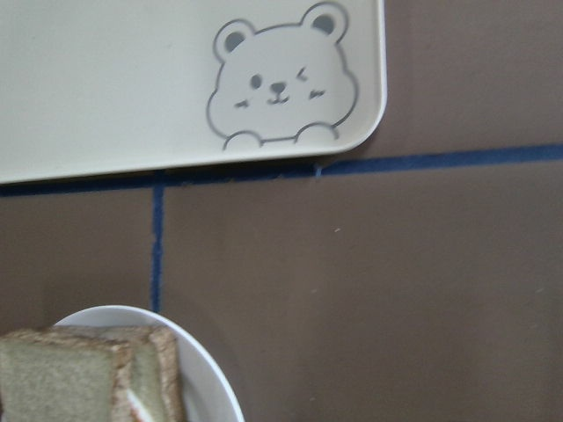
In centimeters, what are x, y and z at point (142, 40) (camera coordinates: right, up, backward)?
(-11.8, 14.3, -34.4)

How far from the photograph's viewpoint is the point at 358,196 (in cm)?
27.7

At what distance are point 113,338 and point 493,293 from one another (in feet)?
0.792

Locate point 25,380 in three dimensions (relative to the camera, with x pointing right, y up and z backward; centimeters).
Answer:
(-16.8, -11.1, -26.3)

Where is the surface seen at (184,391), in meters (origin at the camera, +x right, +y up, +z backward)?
(-0.068, -0.125, -0.279)

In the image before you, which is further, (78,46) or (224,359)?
(78,46)

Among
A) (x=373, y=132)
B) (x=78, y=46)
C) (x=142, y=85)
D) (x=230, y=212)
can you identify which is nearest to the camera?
(x=373, y=132)

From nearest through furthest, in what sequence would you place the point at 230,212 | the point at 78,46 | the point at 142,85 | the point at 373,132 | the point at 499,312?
1. the point at 499,312
2. the point at 373,132
3. the point at 230,212
4. the point at 142,85
5. the point at 78,46

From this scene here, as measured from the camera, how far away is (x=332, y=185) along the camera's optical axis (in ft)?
0.930

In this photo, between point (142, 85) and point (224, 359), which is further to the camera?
point (142, 85)

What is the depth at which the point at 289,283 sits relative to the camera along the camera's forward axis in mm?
286

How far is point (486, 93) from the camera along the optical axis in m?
0.261

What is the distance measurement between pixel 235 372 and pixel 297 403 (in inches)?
1.92

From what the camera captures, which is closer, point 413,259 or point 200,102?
point 413,259

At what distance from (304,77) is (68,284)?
0.841 feet

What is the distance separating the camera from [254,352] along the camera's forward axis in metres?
0.288

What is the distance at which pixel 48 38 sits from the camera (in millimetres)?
379

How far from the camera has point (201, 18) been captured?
1.075 ft

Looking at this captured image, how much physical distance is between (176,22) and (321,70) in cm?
13.5

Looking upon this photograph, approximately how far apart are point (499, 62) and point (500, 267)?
0.130 metres

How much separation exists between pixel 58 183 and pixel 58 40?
0.443 ft

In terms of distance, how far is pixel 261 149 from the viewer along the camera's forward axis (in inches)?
11.81

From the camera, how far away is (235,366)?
11.47 inches
